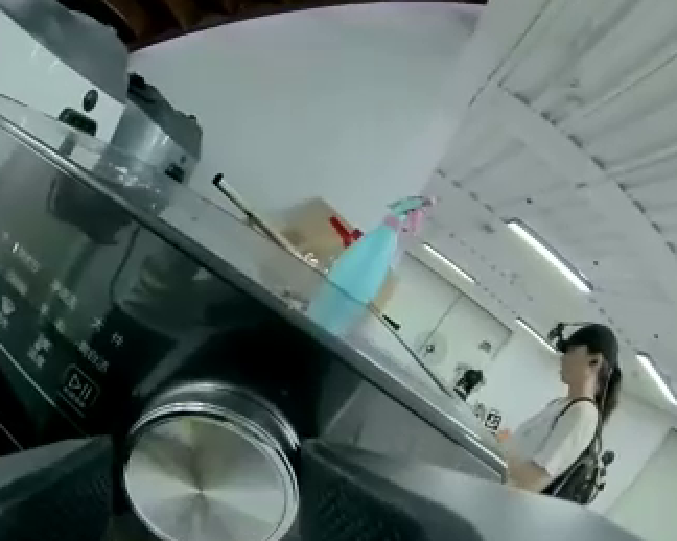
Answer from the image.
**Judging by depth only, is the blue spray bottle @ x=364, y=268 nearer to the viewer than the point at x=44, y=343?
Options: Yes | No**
No

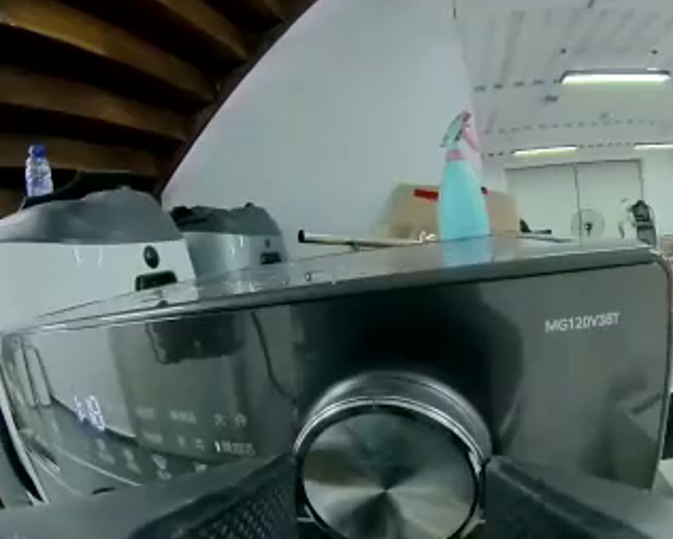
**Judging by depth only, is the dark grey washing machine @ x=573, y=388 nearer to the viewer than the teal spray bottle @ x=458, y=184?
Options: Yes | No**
Yes

